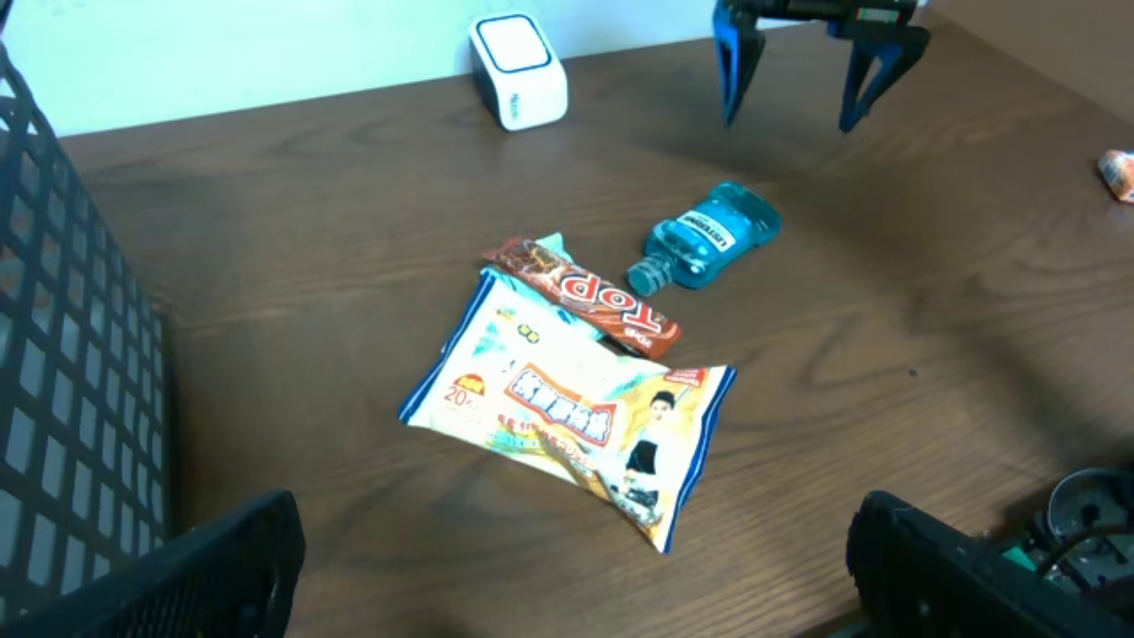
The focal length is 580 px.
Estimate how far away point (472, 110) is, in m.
0.71
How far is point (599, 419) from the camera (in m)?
0.42
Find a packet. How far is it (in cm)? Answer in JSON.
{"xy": [573, 286], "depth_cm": 48.5}
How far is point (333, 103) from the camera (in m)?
0.70
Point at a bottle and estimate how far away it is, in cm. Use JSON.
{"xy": [730, 224], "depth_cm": 55.6}
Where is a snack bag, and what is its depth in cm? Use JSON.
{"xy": [589, 413], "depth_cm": 42.1}
